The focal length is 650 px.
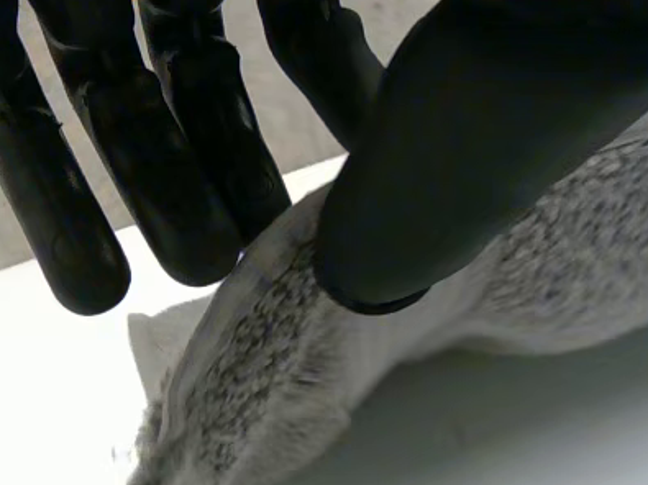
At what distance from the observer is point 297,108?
29.86 inches

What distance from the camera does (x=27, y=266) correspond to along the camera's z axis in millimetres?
671

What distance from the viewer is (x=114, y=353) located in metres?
0.478

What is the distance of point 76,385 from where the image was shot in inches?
17.49

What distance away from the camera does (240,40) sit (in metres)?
0.713

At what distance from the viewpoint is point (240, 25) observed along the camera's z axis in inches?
27.91
